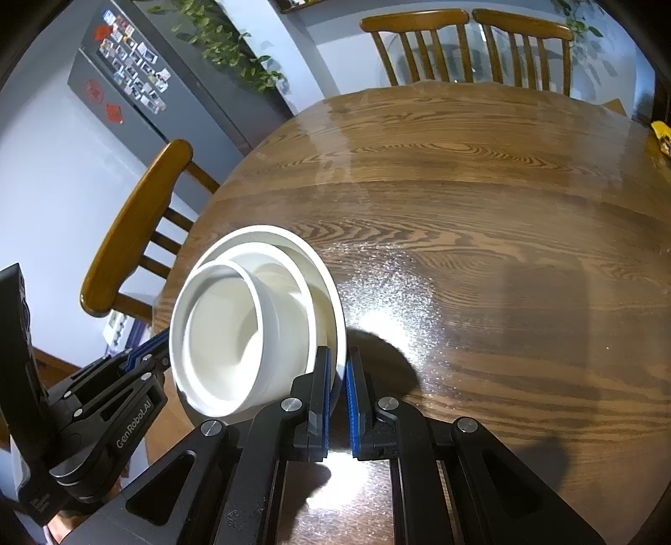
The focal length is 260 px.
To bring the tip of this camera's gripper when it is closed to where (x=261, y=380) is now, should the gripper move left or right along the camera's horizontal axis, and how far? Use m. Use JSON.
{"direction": "left", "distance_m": 0.031}

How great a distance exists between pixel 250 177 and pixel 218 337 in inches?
13.99

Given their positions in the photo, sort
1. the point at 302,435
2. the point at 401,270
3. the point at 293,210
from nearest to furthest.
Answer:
the point at 302,435, the point at 401,270, the point at 293,210

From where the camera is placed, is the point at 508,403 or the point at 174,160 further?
the point at 174,160

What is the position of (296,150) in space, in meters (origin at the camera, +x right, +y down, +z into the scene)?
(-0.061, -0.229, 0.392)

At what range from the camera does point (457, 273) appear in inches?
7.92

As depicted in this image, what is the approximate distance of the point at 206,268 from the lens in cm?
12.8

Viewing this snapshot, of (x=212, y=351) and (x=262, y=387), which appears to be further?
(x=212, y=351)

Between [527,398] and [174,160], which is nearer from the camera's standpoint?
[527,398]

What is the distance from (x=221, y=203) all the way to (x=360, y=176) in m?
0.258

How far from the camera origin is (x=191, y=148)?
0.456m

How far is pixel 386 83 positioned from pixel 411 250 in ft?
4.035

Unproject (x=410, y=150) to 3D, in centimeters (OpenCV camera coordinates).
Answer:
(10.0, -17.5, 28.9)

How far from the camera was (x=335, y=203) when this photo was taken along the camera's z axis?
0.293 meters

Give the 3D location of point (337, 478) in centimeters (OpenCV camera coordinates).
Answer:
(0.4, 15.2, 16.3)

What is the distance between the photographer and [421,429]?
65 millimetres

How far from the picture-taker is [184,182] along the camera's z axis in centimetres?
123.4

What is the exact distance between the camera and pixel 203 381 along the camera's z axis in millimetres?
130

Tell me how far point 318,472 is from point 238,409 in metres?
0.122

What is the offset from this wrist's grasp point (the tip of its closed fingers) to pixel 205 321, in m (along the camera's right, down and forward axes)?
(-0.080, -0.014, 0.017)

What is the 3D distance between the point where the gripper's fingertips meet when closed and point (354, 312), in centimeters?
9.6

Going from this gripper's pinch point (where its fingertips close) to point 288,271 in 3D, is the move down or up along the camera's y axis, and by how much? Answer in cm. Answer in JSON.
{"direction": "up", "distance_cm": 4.4}

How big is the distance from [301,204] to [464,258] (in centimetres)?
20.7

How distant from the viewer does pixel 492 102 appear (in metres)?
0.279

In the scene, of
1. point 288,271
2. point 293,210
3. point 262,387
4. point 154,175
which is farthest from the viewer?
point 154,175

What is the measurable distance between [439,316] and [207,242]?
0.346 meters

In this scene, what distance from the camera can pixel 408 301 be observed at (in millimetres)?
208
